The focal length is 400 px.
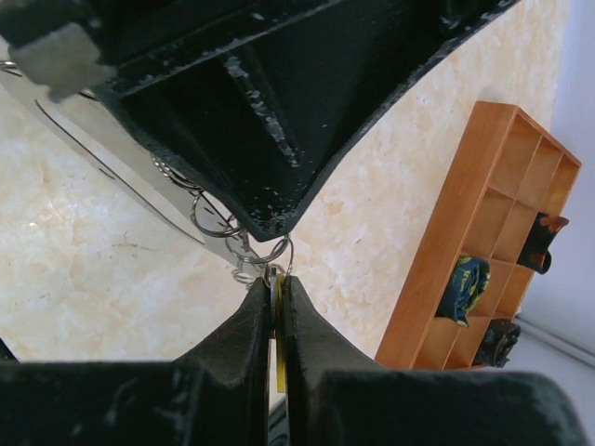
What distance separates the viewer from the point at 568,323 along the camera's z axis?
0.755 metres

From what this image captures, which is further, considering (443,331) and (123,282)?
(443,331)

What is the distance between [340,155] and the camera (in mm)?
106

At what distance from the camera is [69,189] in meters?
0.244

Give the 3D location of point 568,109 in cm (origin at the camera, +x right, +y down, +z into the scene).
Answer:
(40.5, -17.0, 60.4)

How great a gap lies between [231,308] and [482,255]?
344 millimetres

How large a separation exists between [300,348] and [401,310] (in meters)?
0.453

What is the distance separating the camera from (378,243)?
1.475 ft

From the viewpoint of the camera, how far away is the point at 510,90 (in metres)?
0.512

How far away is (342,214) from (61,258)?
24.5 cm

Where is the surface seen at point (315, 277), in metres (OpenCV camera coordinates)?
(0.018, 0.055, 0.405)

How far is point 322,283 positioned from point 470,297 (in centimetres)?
22.8

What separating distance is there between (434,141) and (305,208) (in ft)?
1.208

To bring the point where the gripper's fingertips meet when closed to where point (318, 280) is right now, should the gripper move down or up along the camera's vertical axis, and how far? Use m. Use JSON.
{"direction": "down", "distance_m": 0.036}

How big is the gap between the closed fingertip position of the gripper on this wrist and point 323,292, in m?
0.278

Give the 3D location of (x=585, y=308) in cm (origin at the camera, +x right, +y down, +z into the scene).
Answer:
(51.1, 15.1, 71.5)

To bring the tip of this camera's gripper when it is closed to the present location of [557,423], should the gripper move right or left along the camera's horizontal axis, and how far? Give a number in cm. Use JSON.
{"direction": "right", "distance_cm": 2.7}

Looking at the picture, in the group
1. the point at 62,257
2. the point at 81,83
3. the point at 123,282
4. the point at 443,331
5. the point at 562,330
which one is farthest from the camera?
the point at 562,330

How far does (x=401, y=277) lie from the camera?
1.635 feet

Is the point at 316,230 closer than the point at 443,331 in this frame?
Yes

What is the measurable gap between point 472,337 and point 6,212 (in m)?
0.589

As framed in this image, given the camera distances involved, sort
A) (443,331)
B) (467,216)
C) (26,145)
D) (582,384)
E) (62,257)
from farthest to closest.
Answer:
(582,384)
(443,331)
(467,216)
(62,257)
(26,145)

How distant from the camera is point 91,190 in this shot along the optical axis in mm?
252

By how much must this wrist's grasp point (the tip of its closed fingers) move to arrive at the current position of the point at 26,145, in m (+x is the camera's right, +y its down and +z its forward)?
(-0.147, -0.065, 0.074)

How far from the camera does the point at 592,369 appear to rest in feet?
2.377

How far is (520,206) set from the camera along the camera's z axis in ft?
1.882

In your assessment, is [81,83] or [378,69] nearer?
[81,83]
